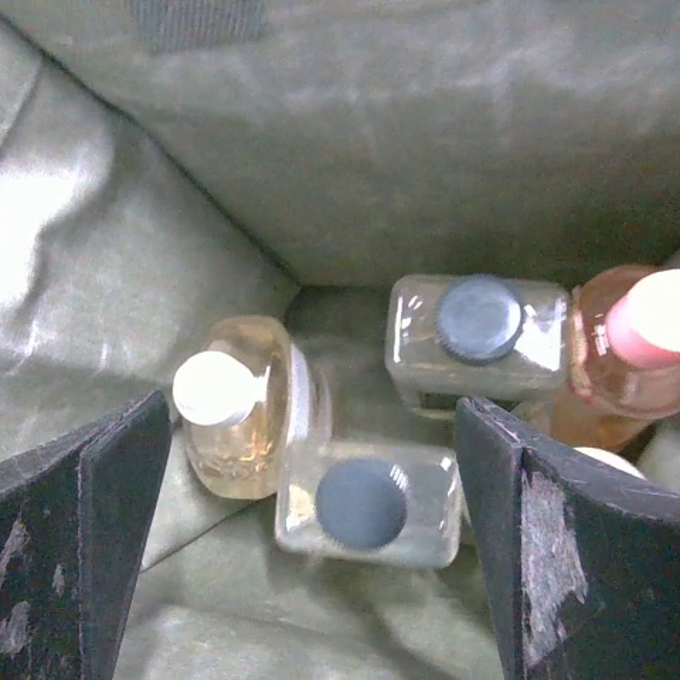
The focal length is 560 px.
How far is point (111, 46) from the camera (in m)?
0.17
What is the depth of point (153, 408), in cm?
12.9
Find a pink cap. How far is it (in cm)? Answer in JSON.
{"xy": [677, 312], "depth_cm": 18.1}
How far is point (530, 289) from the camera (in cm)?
23.1
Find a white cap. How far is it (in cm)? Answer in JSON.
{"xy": [214, 388], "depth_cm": 22.7}
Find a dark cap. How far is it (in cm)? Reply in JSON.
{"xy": [479, 310], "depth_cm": 21.4}
